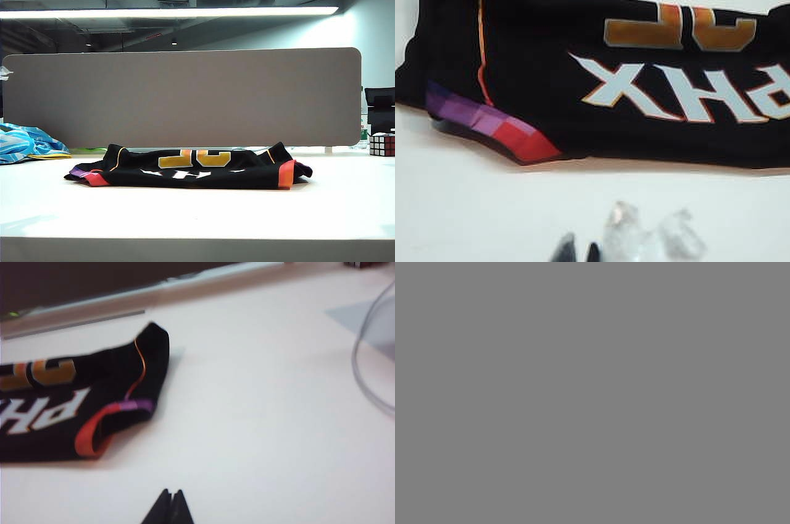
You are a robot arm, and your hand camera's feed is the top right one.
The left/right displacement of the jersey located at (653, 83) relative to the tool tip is 2.6 centimetres right.
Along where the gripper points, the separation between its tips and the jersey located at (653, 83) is 27.4 centimetres.
